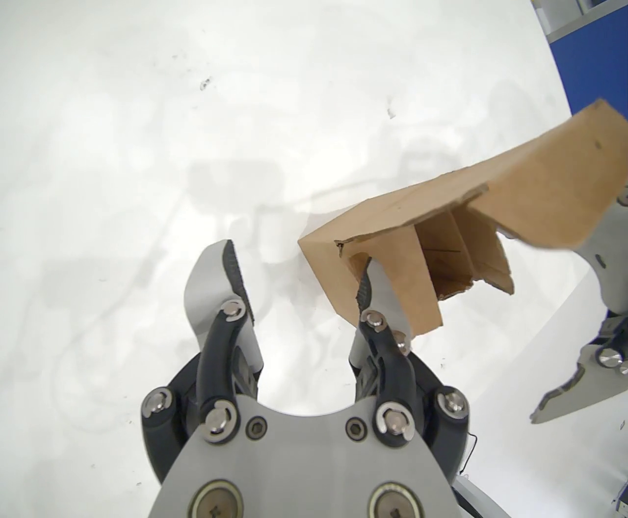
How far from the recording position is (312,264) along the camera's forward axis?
19.7 cm

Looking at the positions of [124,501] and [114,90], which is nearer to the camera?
[114,90]

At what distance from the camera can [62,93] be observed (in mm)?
142

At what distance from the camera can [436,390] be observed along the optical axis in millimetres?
75

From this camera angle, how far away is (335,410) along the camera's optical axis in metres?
0.234

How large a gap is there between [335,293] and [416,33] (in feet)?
0.866

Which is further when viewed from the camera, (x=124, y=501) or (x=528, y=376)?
(x=528, y=376)

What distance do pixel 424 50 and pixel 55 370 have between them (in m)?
0.424

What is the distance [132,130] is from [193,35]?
3.33 inches

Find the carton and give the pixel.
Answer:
(442, 231)

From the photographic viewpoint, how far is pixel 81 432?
0.554 feet

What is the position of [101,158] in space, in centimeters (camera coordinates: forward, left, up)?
(15.5, 14.2, 7.4)

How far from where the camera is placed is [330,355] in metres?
0.225

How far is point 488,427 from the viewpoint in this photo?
1.415 meters

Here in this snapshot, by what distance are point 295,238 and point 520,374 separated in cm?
204.0

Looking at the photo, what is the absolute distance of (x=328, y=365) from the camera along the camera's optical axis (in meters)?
0.225

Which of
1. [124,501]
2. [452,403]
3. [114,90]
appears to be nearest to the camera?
[452,403]

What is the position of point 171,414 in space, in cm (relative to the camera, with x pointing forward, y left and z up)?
(6.3, 3.7, -4.1)
